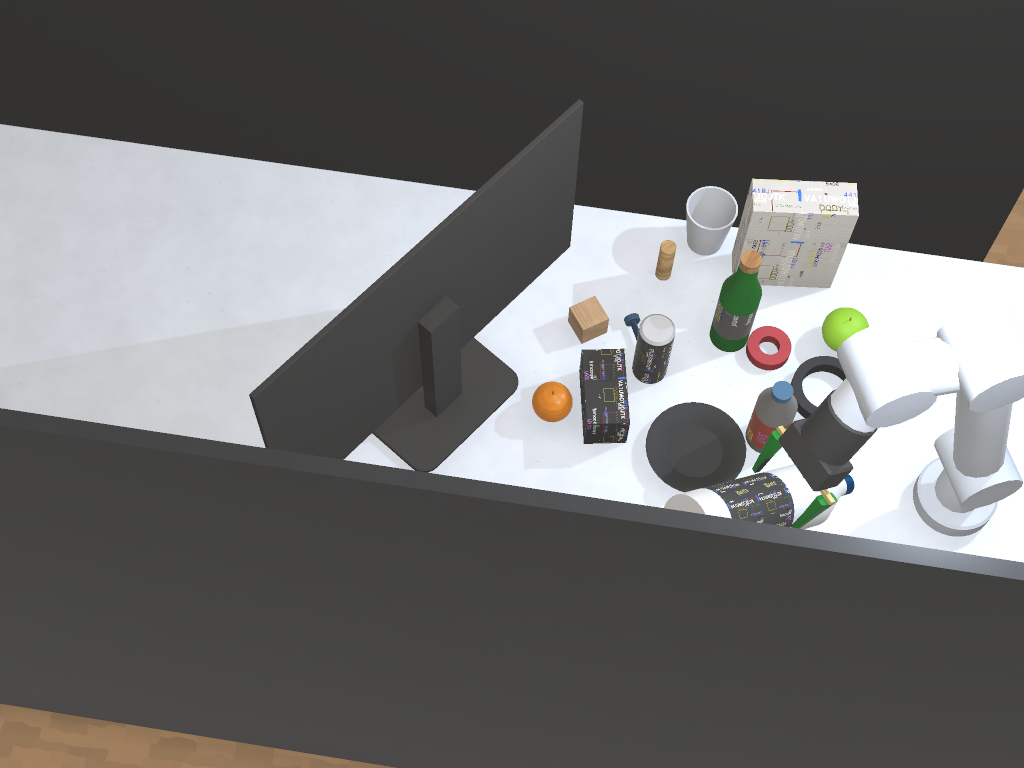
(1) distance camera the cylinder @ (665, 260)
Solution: Around 2.41m
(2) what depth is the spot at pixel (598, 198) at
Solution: Around 3.00m
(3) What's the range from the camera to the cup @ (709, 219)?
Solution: Around 2.49m
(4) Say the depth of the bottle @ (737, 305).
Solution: Around 2.29m
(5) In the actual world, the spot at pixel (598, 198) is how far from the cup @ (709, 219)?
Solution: Around 0.54m
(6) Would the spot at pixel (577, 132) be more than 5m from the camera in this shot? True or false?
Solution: False
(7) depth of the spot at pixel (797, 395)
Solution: Around 2.35m
